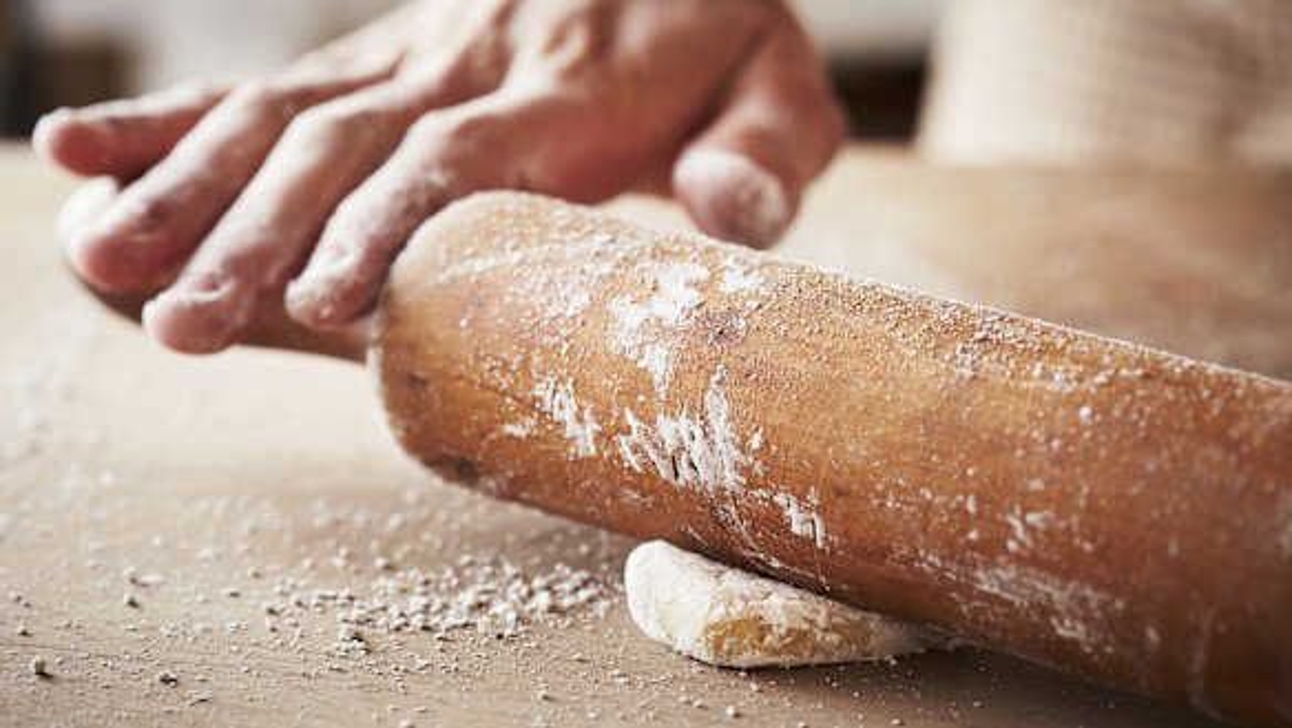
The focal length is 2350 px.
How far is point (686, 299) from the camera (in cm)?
40.7
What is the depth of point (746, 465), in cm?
39.4
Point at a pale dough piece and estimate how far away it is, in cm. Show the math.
Location: (753, 616)
Edge pixels: (627, 589), (947, 645)
Apparent size = √((947 − 627)² + (645 − 589)²) = 325 px
Physical size ≈ 5.5 cm
Distance from the camera = focal length × physical size ÷ apparent size = 2350 × 5.5 ÷ 325 = 39.8 cm
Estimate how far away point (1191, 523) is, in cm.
36.1
